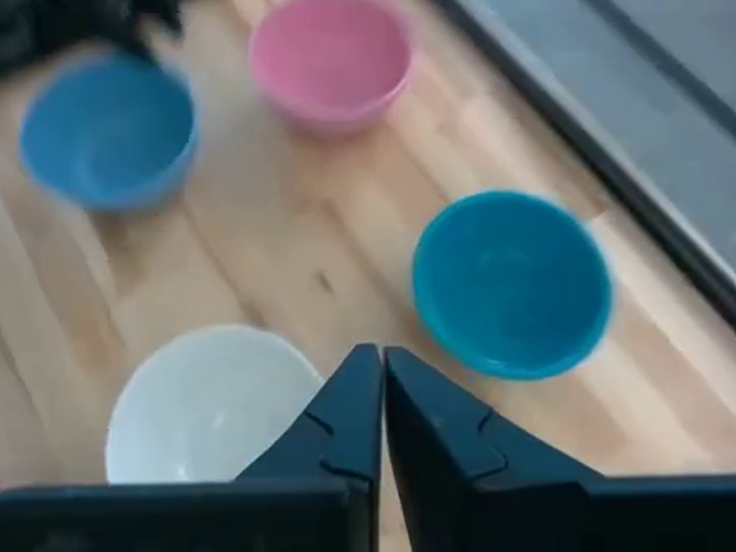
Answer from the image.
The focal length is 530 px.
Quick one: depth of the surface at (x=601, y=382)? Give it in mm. 452 millimeters
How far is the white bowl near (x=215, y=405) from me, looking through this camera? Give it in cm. 38.8 centimeters
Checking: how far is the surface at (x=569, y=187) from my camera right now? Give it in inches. 20.4 inches
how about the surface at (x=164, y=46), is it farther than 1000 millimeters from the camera no
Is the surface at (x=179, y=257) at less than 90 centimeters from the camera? yes
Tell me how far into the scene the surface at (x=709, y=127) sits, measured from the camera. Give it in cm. 164.0 centimeters
